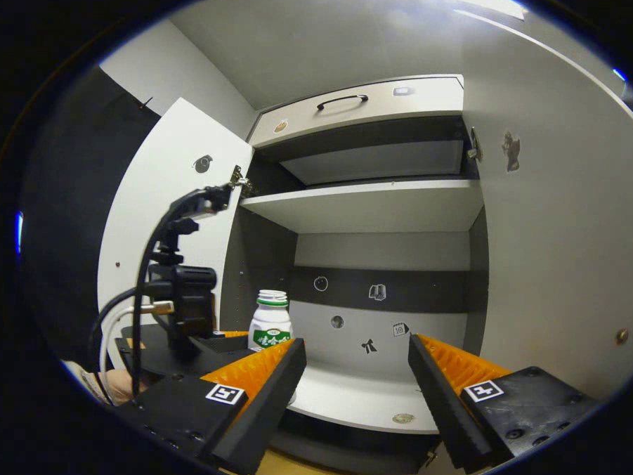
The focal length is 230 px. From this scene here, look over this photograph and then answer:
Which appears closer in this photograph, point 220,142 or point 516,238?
point 516,238

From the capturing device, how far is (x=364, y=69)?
3.459 ft

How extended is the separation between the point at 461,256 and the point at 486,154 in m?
0.324

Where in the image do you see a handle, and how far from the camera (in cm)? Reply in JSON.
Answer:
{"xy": [344, 98], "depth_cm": 37.9}

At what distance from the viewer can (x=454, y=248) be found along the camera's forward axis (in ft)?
1.487

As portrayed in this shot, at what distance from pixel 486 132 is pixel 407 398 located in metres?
0.548

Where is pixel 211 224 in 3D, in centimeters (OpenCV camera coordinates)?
(-21.2, -2.9, 41.6)

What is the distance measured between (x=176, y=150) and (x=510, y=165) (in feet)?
1.610

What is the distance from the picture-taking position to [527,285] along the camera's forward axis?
4.27 inches

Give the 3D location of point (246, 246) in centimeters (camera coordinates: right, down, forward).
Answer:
(-16.6, 2.5, 50.9)

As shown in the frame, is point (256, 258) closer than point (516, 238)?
No

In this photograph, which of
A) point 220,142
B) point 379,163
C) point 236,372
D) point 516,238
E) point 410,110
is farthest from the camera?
point 379,163

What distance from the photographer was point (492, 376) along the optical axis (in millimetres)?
59

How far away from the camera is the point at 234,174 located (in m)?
0.456

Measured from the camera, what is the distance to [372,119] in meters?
0.359

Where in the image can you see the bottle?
(270, 323)

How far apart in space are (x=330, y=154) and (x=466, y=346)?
1.977 ft

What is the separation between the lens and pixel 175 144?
12.73 inches

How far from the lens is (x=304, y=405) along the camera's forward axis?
31.0 centimetres
